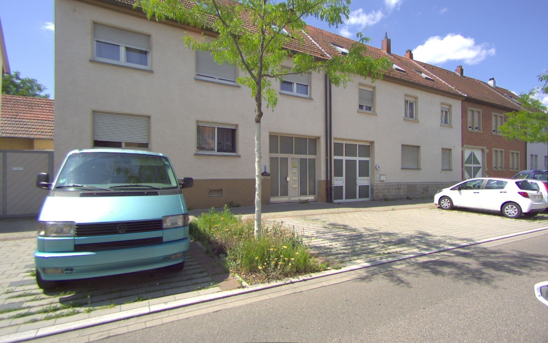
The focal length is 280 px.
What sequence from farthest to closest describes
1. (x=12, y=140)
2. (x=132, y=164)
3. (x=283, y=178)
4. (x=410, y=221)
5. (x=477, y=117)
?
1. (x=477, y=117)
2. (x=12, y=140)
3. (x=283, y=178)
4. (x=410, y=221)
5. (x=132, y=164)

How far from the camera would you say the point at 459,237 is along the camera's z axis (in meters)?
7.02

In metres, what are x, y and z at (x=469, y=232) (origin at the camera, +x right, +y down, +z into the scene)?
(5.31, 1.55, 7.70)

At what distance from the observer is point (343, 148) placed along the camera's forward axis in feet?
51.4

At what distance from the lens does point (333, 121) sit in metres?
14.8

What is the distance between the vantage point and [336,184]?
15.4 meters

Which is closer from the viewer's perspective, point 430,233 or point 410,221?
point 430,233

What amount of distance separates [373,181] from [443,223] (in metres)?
7.42

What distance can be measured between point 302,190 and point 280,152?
216 centimetres

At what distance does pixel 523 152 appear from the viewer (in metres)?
27.2

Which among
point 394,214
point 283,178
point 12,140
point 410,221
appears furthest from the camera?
point 12,140

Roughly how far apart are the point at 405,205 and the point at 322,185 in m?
4.09

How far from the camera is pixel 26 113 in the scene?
20.2 metres

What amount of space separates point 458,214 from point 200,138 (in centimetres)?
1054

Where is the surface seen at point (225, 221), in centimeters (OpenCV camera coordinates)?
(-118, 107, 660)

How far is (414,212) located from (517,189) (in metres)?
3.72

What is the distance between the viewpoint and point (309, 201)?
13.8 metres

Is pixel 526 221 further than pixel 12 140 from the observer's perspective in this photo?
No

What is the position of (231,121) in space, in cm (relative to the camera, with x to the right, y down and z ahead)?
(-190, -210, 1183)

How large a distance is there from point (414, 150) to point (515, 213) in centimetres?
791

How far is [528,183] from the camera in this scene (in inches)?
446

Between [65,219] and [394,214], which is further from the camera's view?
[394,214]

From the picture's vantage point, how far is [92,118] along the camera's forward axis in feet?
30.8
